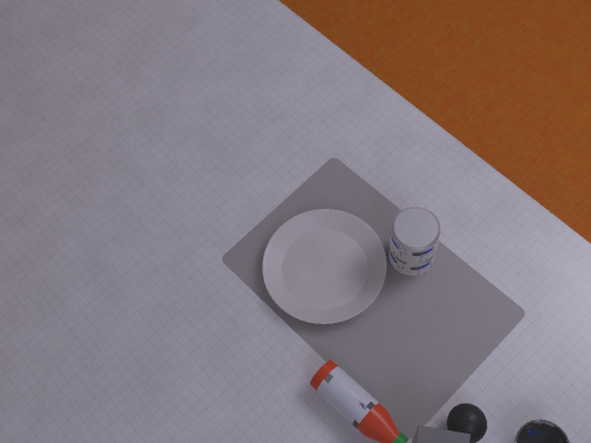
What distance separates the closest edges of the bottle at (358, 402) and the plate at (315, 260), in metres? roughly 0.06 metres
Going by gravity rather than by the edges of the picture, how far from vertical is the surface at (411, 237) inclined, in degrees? roughly 90 deg
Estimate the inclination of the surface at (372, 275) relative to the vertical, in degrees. roughly 61 deg
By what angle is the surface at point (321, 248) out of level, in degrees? roughly 0 deg
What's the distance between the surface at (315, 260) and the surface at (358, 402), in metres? roughly 0.26 metres
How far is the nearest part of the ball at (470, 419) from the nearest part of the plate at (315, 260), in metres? roughly 0.20 metres
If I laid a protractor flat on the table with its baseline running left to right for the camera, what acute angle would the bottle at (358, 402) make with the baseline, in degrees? roughly 44 deg
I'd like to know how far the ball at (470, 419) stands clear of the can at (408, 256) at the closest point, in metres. roughly 0.22 metres
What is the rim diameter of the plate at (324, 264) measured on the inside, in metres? roughly 0.20 metres
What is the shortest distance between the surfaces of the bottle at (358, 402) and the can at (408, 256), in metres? roughly 0.19 metres
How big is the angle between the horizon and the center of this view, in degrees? roughly 64 deg
